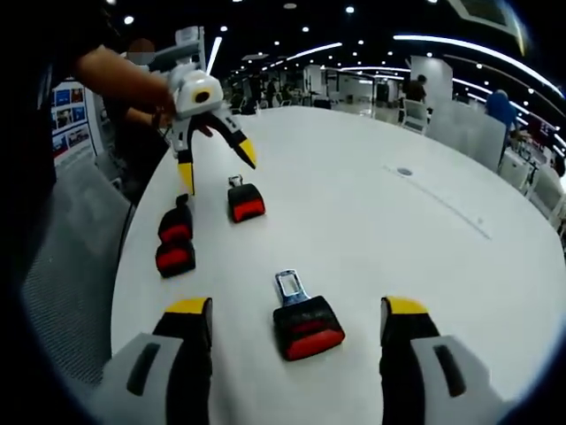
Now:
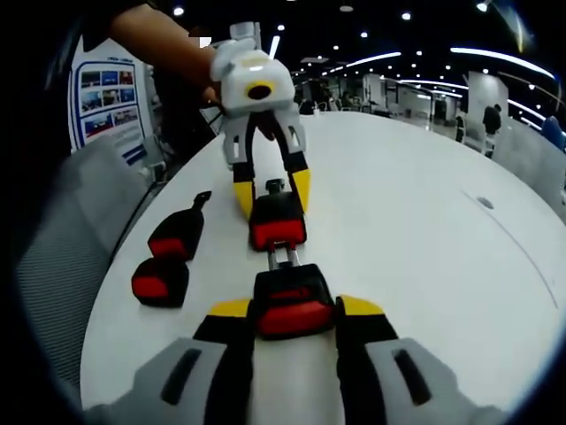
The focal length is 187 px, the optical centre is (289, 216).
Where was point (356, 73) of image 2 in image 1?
[297, 65]
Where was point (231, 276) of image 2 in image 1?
[223, 241]
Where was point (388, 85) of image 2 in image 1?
[329, 74]
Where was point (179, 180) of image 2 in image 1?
[153, 189]
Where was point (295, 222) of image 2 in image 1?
[257, 201]
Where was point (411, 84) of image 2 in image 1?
[352, 71]
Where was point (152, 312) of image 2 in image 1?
[171, 279]
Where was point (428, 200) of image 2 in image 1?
[352, 175]
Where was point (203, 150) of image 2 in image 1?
[163, 160]
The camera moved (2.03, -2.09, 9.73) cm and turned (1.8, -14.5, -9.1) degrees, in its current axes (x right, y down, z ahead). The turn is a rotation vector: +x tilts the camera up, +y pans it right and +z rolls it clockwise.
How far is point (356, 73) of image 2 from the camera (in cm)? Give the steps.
Match in image 1: (297, 65)
Lens distortion: too large to triangulate
Depth ≈ 429.9 cm
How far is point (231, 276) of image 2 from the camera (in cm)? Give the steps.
Match in image 1: (223, 241)
Lens distortion: small
Without the rotation = (223, 241) rotated by (-1.8, 14.5, 9.1) degrees = (269, 239)
Parallax in x = 269 − 231 = 38 px
Pixels from centre = 269 − 289 = -20 px
Depth = (focal length × move right − pixels from centre × move ahead) / parallax = (187 × 2.03 − (-20) × 9.73) / 38 = (379.61 − (-194.6)) / 38 = 574.21 / 38 = 15.1 cm
